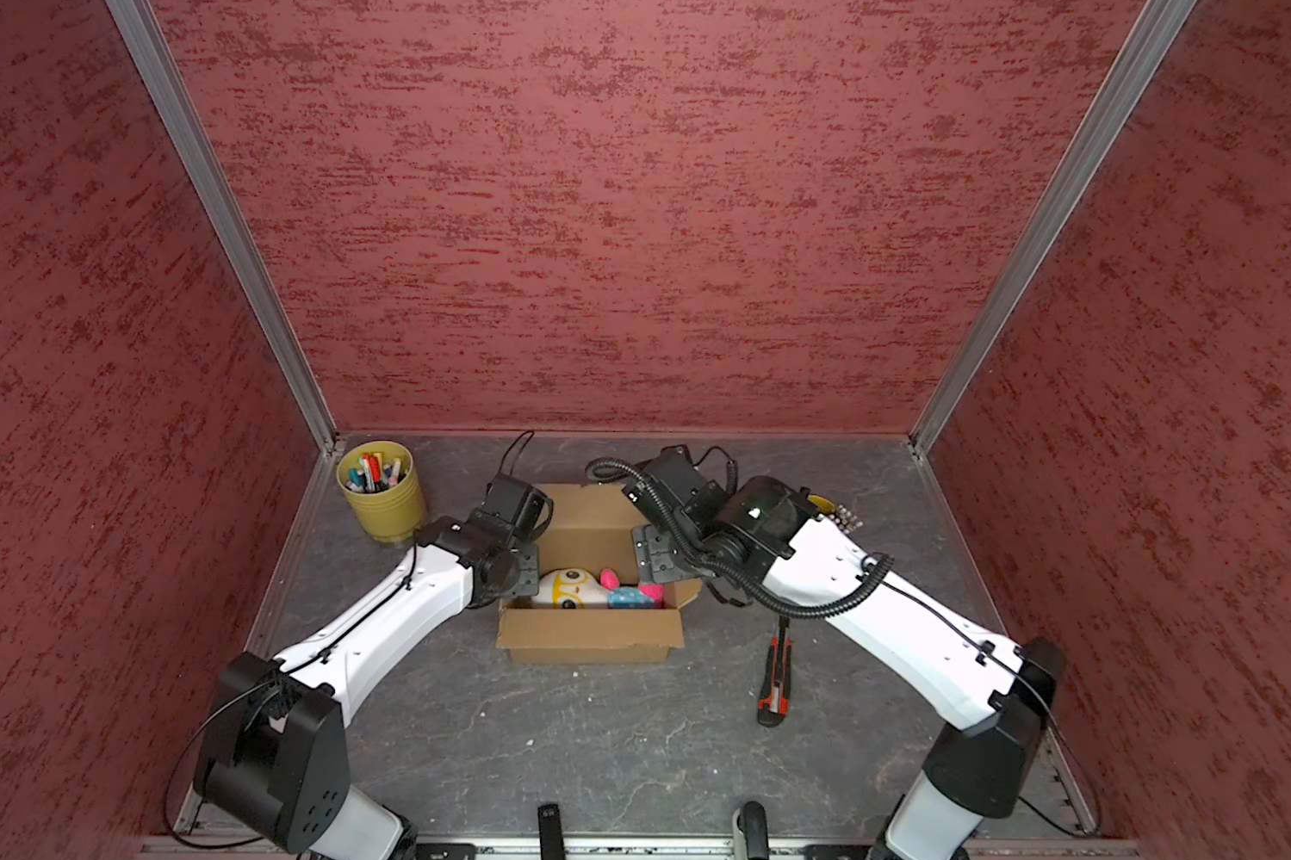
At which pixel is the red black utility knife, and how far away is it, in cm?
(776, 699), 89.3 cm
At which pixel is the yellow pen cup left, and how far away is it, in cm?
(380, 478), 100.7 cm
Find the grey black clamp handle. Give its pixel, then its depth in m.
(751, 837), 0.743 m
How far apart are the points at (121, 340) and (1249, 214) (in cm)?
124.1
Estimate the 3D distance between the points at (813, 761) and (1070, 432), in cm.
59.4
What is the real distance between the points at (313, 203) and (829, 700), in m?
1.042
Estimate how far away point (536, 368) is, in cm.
113.9
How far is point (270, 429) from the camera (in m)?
1.072
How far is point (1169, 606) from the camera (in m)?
0.736
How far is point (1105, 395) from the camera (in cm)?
82.9
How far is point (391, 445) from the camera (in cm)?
100.5
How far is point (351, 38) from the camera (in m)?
0.750
